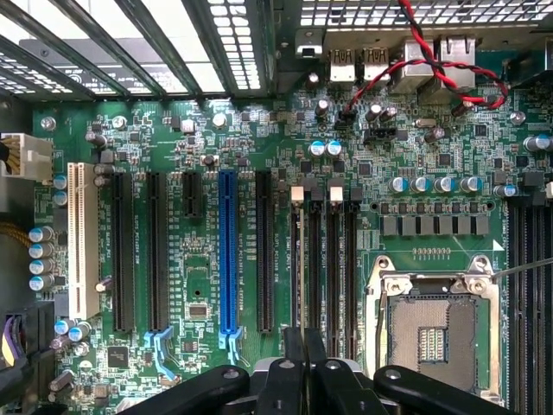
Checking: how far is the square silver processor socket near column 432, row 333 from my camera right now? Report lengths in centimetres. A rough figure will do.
19 cm
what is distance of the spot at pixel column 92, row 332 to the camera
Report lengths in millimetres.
198 mm
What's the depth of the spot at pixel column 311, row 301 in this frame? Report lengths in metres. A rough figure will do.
0.19 m
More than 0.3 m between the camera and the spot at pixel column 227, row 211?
no
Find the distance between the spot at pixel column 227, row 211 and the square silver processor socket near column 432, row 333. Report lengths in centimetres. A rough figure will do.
14 cm
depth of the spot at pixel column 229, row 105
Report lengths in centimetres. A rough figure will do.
20 cm
